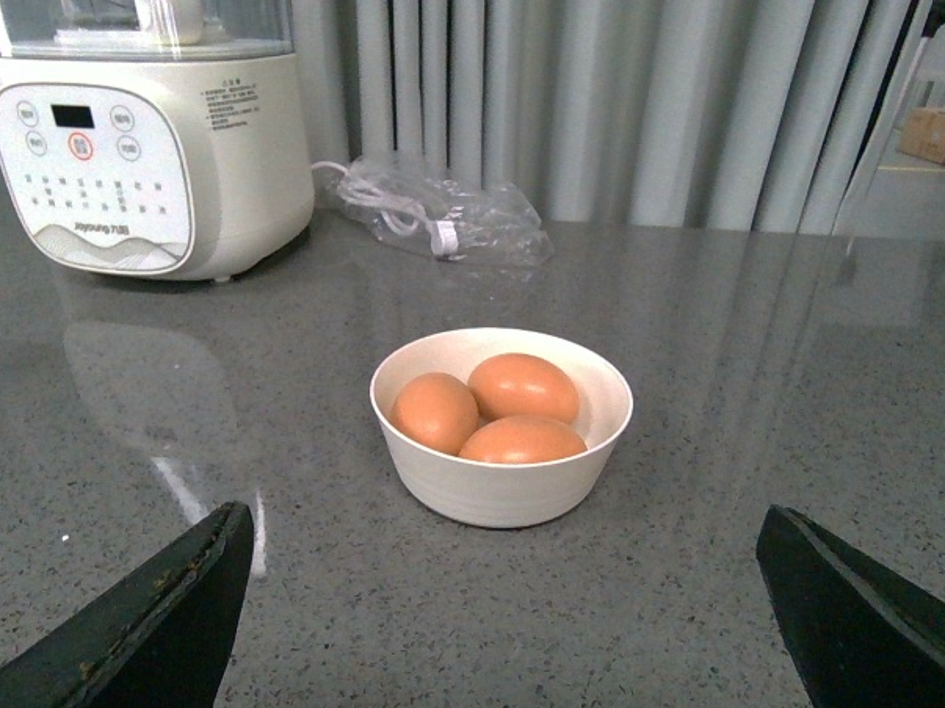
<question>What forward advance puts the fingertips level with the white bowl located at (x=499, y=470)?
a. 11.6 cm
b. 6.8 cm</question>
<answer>a. 11.6 cm</answer>
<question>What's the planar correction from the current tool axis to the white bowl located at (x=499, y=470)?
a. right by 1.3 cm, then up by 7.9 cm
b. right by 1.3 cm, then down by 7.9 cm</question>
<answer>b. right by 1.3 cm, then down by 7.9 cm</answer>
